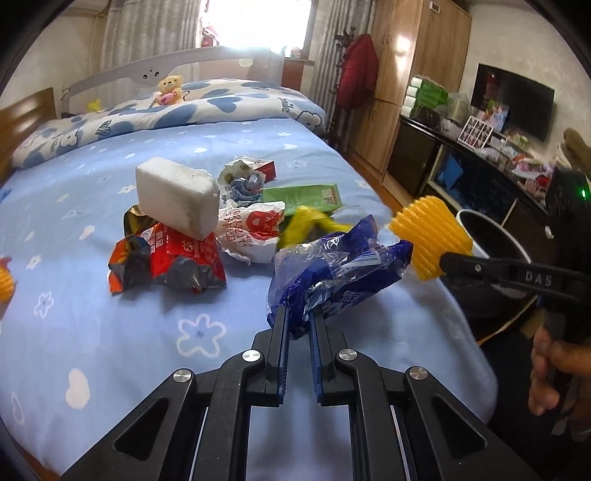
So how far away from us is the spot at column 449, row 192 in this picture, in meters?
Approximately 1.068m
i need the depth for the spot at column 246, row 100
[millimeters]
Approximately 785mm
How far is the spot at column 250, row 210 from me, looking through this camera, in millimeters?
Approximately 203mm
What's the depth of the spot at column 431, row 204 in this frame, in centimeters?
Approximately 17.6cm
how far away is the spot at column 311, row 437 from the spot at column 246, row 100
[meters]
Approximately 1.038m
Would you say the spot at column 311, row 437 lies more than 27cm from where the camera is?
Nope
